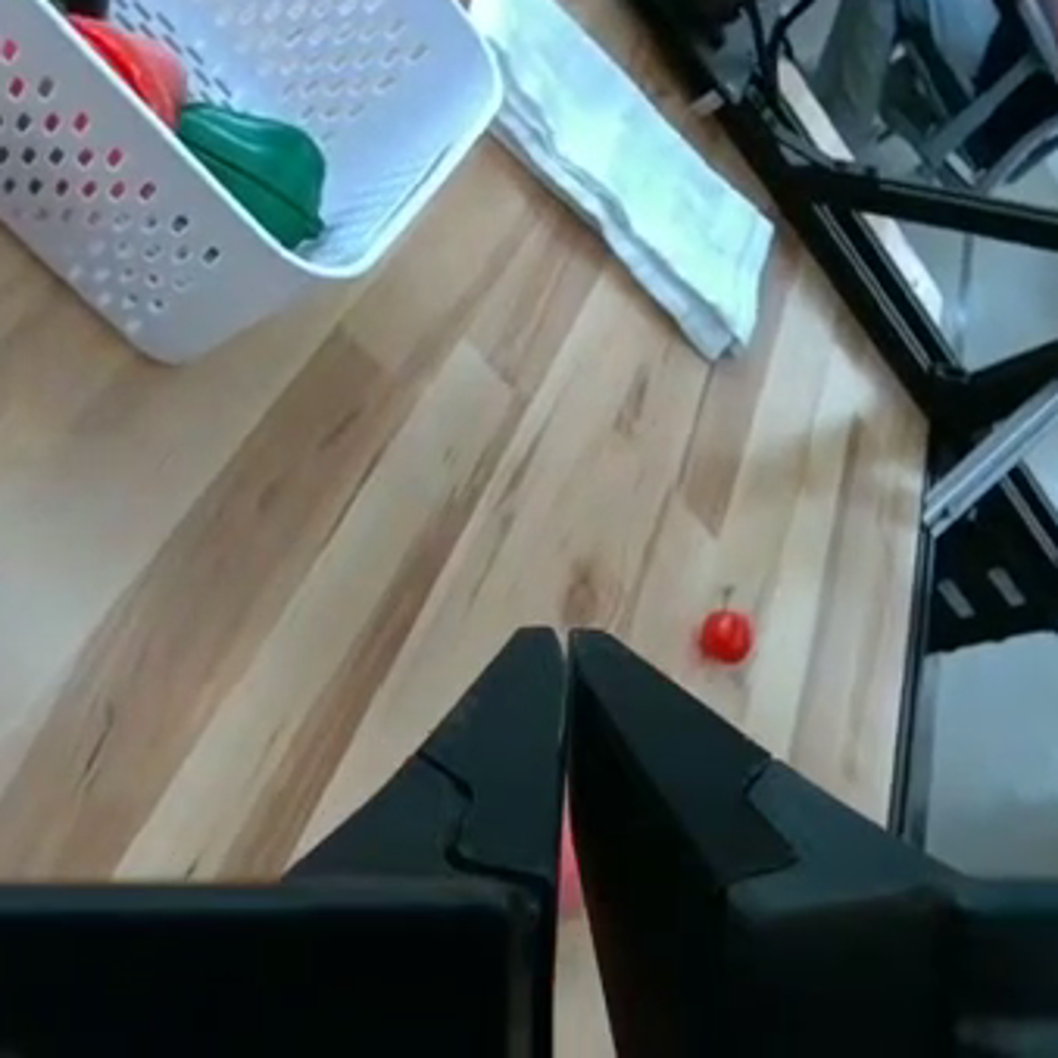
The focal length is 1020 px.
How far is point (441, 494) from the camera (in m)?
0.386
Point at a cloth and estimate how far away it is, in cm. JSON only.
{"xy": [582, 123], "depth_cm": 52.5}
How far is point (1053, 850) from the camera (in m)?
2.978
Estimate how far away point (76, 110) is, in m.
0.242
